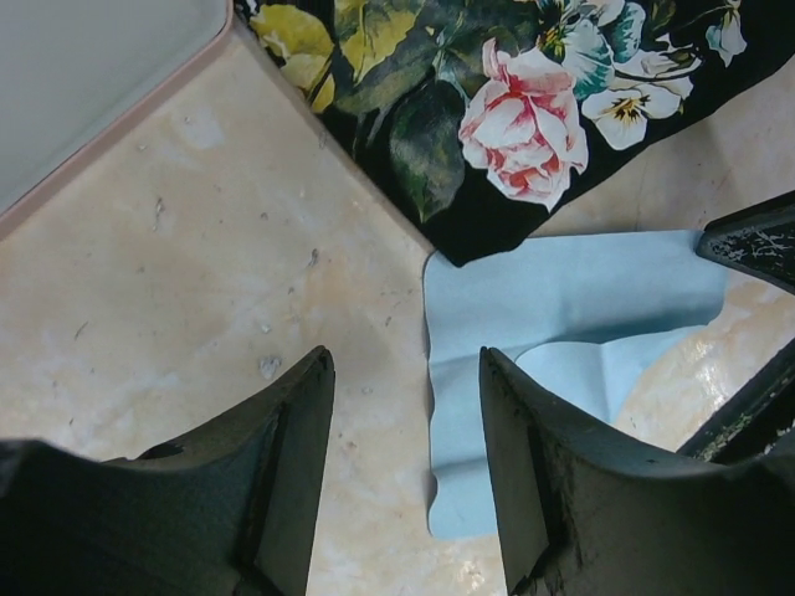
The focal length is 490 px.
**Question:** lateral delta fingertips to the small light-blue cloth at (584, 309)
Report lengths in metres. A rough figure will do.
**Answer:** right by 0.08m

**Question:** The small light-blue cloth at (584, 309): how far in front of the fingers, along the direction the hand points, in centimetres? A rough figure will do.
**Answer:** 6cm

